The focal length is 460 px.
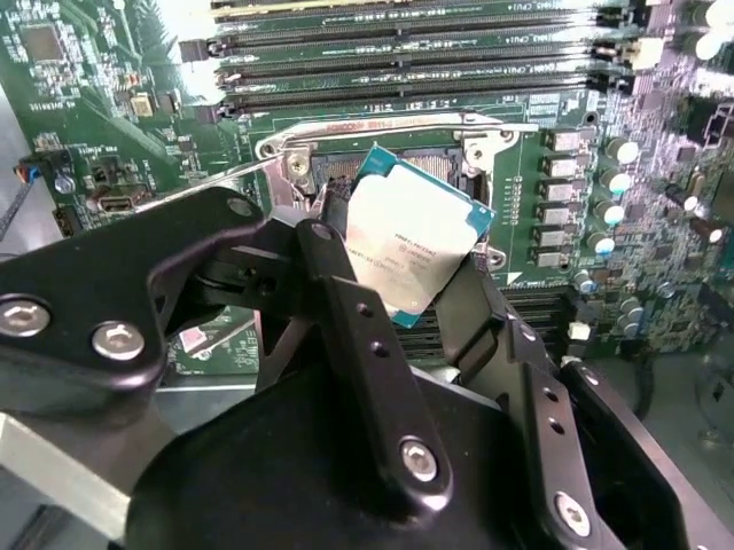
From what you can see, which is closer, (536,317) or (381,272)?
(381,272)

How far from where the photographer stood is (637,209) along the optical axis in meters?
0.192

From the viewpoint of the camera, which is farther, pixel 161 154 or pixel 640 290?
pixel 640 290

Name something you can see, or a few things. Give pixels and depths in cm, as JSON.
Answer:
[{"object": "cpu", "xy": [407, 246], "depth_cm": 15.3}]

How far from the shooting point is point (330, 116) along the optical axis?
0.172 meters

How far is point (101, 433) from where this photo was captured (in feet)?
0.201

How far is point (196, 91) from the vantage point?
6.55 inches

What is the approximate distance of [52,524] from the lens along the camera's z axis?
0.596ft

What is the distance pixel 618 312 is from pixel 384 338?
0.181 meters

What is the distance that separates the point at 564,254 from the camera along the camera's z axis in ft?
0.667

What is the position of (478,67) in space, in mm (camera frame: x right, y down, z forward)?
(41, -74, 163)

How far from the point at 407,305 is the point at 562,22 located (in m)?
0.112

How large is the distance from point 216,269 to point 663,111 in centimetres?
17.4

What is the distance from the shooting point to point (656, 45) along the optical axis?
145mm

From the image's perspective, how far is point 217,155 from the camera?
0.598ft

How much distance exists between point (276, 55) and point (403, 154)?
5.8 cm

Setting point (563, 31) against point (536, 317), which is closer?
point (563, 31)

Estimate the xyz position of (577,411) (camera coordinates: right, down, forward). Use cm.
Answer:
(5.3, 3.5, 11.3)
